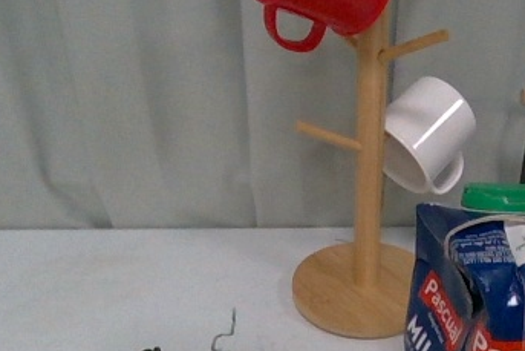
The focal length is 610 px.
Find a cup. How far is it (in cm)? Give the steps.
Location: (430, 121)
Opposite edges: (410, 189), (442, 81)
Size in pixels = sqrt((442 - 410)^2 + (189 - 81)^2) = 113 px
Physical size: about 8.8 cm
Distance = focal length * physical size / size in pixels = 610 * 8.8 / 113 = 47.5 cm
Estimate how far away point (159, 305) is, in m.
0.514
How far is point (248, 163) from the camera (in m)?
0.562
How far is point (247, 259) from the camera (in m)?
0.573
